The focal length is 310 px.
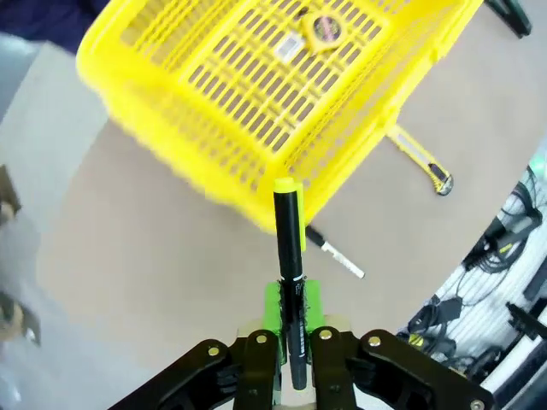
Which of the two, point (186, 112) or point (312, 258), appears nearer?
point (186, 112)

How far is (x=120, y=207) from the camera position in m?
0.44

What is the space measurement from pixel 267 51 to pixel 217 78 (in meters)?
0.08

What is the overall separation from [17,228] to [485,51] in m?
2.08

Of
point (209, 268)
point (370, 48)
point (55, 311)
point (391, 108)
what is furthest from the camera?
point (55, 311)

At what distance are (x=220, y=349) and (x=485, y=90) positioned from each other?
0.55 meters

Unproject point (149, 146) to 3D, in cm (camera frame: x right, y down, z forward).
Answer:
(-17.8, -8.9, 41.8)

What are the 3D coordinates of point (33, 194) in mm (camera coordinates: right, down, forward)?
(-1263, -72, 1295)

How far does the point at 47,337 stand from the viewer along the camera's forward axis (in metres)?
1.47

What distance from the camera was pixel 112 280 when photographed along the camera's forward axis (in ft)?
1.51

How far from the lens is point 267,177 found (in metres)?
0.34

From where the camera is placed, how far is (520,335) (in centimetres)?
67.6

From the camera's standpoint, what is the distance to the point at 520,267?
645 millimetres

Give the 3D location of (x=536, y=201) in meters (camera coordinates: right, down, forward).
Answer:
(0.689, -0.018, 0.595)

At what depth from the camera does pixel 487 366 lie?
0.69 m

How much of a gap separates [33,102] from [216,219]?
4.906 ft

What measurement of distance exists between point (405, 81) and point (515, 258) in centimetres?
69.6

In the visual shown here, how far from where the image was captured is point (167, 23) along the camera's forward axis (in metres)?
0.28

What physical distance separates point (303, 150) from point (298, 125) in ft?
0.23

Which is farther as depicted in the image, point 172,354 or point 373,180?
point 172,354

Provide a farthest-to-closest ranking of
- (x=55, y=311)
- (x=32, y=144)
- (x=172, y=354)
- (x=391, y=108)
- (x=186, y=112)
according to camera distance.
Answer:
(x=55, y=311)
(x=32, y=144)
(x=172, y=354)
(x=186, y=112)
(x=391, y=108)

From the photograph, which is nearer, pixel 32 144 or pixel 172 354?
pixel 172 354

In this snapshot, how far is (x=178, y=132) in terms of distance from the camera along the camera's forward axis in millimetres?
254
